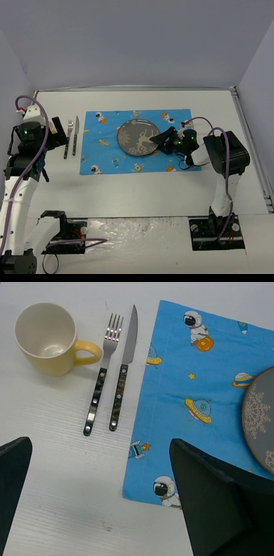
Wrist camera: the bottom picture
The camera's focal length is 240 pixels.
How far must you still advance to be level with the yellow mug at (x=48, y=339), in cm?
about 25.4 cm

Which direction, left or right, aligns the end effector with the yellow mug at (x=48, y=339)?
left

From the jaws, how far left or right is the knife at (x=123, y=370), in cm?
right: 2.9 cm

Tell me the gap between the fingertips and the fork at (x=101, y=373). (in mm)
about 257 mm

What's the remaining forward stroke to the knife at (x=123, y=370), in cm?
about 23.2 cm

